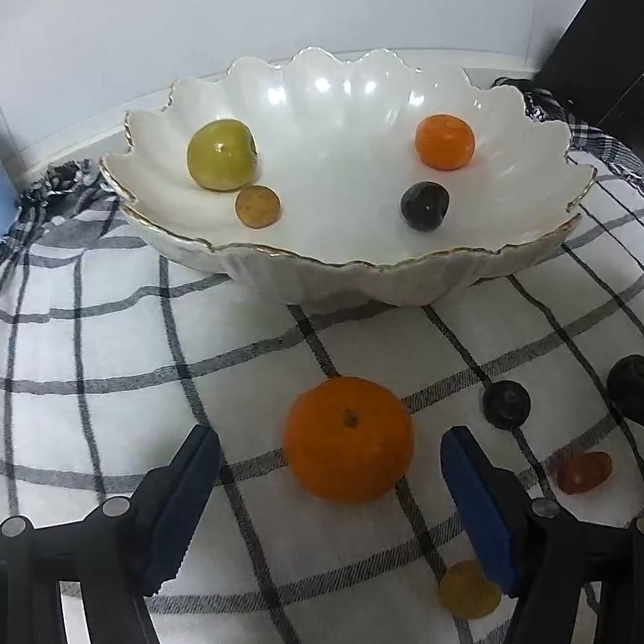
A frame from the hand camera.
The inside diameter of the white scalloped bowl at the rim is 27 cm.
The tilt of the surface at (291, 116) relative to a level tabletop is 38°.
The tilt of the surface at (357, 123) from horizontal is 27°.
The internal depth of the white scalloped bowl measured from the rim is 6 cm.
